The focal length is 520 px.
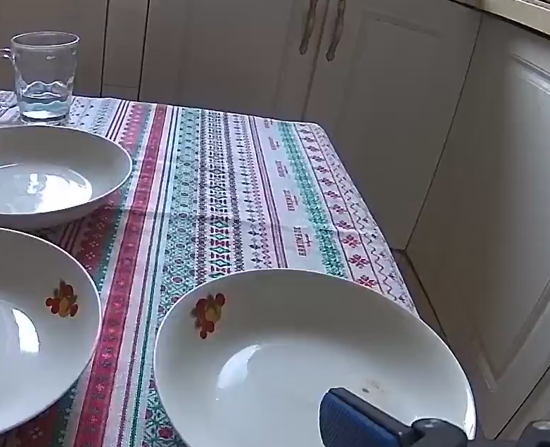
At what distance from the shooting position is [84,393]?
0.831ft

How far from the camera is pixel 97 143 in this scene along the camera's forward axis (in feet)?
1.526

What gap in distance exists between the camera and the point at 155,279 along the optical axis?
0.355m

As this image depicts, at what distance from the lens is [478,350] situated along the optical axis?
39.63 inches

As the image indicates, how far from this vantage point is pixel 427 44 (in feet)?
3.727

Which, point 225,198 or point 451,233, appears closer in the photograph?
point 225,198

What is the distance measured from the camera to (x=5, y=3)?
3.176 ft

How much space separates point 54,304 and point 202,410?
112 mm

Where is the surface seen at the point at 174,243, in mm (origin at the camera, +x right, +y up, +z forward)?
(-78, -15, 398)

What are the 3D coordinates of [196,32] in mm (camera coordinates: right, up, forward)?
(-154, 417, 1077)

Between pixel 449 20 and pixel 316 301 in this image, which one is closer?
pixel 316 301

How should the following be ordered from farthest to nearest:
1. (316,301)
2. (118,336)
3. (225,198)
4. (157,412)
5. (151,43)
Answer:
(151,43)
(225,198)
(316,301)
(118,336)
(157,412)

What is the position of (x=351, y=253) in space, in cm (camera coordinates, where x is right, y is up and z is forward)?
(6.5, -2.5, 44.3)

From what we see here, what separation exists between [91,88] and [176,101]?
19.6 centimetres

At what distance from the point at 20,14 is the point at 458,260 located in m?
1.121

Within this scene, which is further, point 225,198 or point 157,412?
point 225,198

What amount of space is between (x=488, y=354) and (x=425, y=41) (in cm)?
68.7

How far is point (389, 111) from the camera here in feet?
3.986

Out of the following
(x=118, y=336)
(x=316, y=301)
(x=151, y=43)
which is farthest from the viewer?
(x=151, y=43)

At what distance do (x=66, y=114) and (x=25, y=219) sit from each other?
0.919 feet

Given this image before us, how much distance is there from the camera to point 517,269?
92.4 cm

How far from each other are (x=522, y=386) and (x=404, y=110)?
2.215 ft

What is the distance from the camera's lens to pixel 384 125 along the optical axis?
1.234 metres
